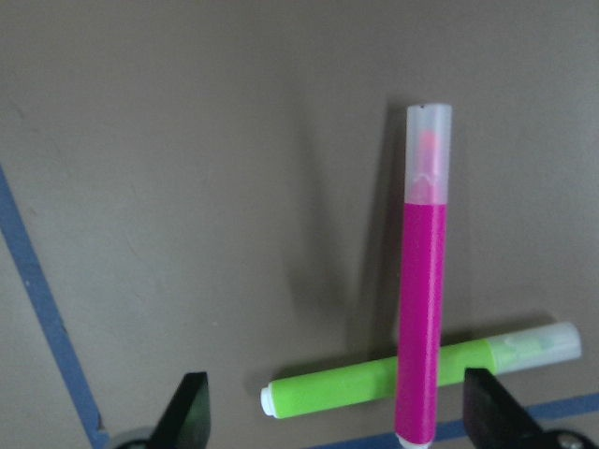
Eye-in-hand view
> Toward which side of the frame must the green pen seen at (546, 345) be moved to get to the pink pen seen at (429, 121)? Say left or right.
left
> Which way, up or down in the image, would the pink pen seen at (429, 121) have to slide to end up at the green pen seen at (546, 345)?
down
